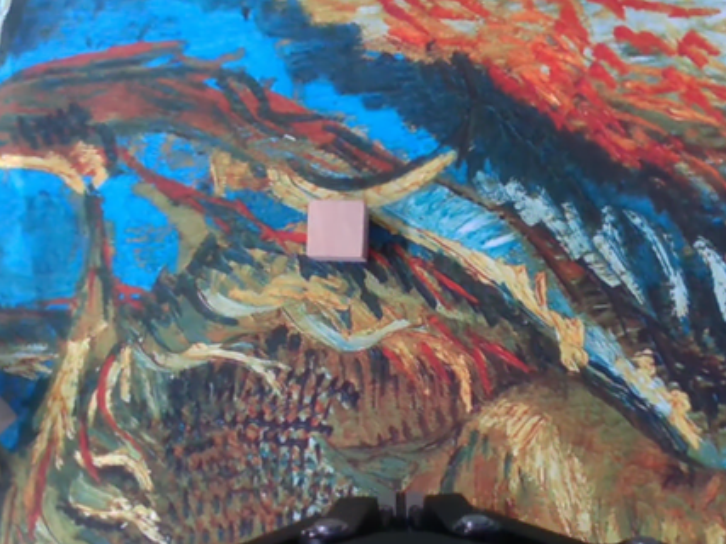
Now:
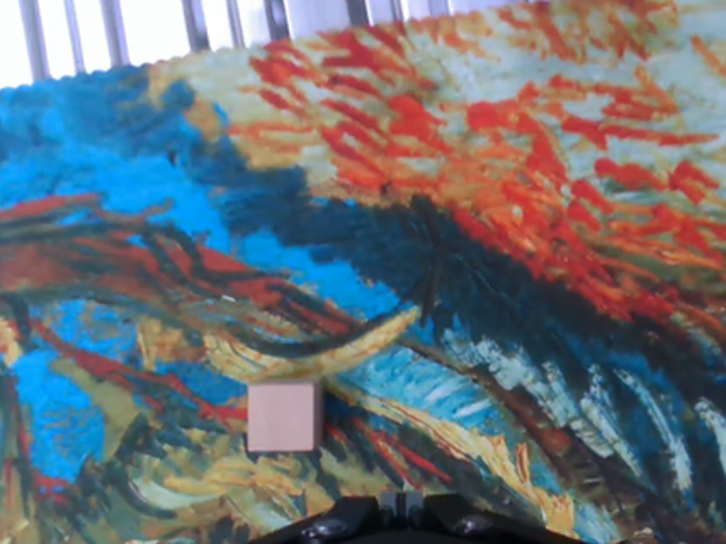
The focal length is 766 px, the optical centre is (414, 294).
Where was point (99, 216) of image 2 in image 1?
[180, 61]
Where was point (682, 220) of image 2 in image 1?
[688, 81]
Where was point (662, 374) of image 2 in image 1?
[665, 216]
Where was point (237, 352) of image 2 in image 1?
[295, 184]
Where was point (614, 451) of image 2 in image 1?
[621, 281]
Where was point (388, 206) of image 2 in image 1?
[432, 62]
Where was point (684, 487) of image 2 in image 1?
[681, 314]
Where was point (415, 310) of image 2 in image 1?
[452, 154]
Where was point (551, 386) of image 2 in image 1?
[568, 224]
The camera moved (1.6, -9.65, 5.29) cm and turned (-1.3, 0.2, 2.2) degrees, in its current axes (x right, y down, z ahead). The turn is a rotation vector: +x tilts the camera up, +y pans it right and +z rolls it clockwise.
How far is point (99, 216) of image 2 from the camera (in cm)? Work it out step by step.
Match in image 1: (180, 61)
Lens distortion: small
Corrected for the turn = (180, 61) rotated by (1.3, -0.2, -2.2) degrees = (166, 51)
Disparity in y = 51 - 216 = -165 px
Pixels from centre = 51 - 294 = -243 px
Depth = (focal length * move down - pixels from centre * move ahead) / disparity = (766 * (-9.65) - (-243) * 5.29) / (-165) = (-7391.9 - (-1285.47)) / (-165) = -6106.43 / (-165) = 37.0 cm
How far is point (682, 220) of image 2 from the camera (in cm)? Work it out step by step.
Match in image 1: (688, 81)
Lens distortion: small
Corrected for the turn = (688, 81) rotated by (1.3, -0.2, -2.2) degrees = (678, 52)
Disparity in y = 52 - 220 = -168 px
Pixels from centre = 52 - 294 = -242 px
Depth = (focal length * move down - pixels from centre * move ahead) / disparity = (766 * (-9.65) - (-242) * 5.29) / (-168) = (-7391.9 - (-1280.18)) / (-168) = -6111.72 / (-168) = 36.4 cm
